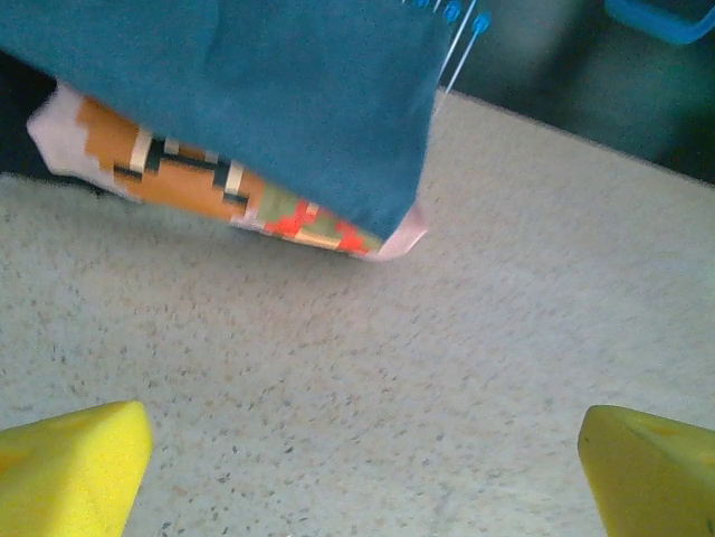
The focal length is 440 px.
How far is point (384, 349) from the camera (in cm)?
28.9
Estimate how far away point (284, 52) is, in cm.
24.6
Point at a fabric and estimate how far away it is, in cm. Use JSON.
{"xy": [83, 140], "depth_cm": 21.2}
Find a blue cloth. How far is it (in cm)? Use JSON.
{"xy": [311, 92], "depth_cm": 24.0}
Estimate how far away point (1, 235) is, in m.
0.255
